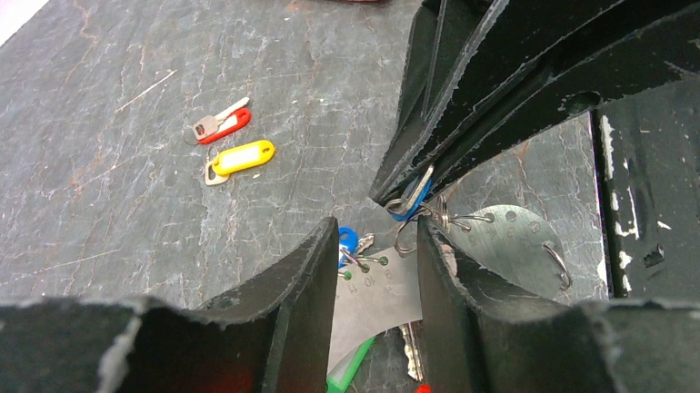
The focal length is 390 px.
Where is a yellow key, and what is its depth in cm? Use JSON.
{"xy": [252, 154], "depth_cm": 29.1}
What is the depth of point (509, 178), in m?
0.237
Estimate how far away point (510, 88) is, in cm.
10.8
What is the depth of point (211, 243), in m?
0.263
